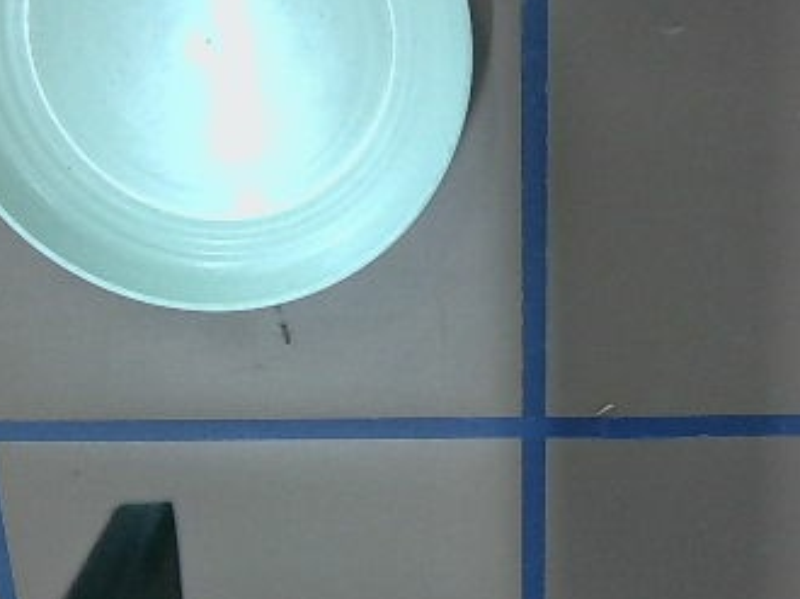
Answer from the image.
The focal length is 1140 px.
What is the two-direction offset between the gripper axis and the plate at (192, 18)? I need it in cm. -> It's 10.7 cm to the left and 6.6 cm up in the gripper's frame.
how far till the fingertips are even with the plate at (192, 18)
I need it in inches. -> Still 10.7 in.
